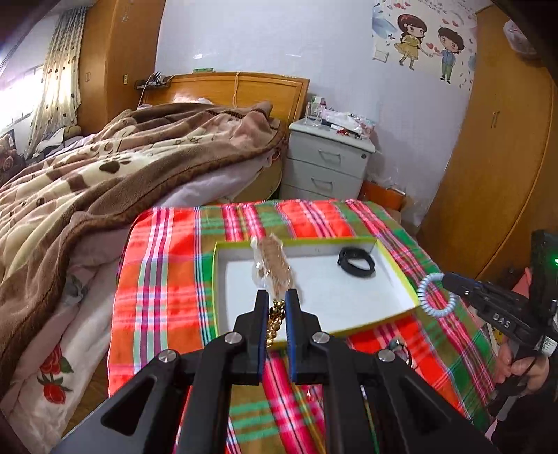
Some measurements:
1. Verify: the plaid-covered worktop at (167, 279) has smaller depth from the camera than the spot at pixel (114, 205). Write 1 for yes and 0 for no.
1
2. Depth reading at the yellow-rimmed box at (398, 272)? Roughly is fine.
30 centimetres
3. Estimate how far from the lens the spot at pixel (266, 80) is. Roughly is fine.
108 centimetres
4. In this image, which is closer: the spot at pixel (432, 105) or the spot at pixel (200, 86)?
the spot at pixel (432, 105)
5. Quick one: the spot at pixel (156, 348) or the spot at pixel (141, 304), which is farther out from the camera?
the spot at pixel (141, 304)
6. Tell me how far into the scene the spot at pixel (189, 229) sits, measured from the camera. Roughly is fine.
34 centimetres
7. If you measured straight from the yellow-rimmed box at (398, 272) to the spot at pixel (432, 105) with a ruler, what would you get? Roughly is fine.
135 centimetres
